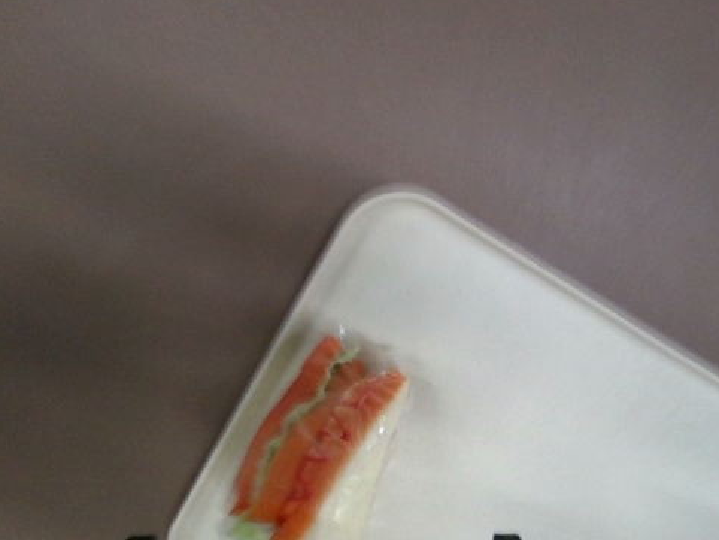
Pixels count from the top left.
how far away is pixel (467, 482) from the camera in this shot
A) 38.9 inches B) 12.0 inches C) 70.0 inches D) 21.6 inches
B) 12.0 inches
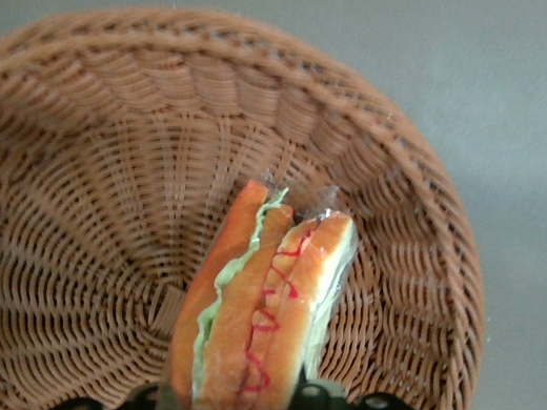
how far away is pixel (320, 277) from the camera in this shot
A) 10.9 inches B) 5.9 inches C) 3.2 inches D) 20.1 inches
B) 5.9 inches
